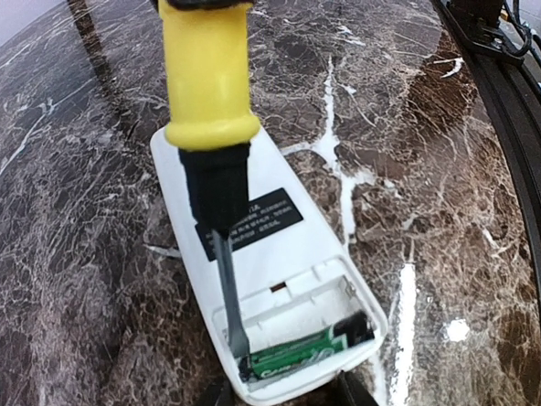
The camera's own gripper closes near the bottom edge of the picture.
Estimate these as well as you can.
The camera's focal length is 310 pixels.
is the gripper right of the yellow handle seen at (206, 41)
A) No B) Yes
B)
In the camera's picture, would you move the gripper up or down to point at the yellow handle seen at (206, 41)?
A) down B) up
B)
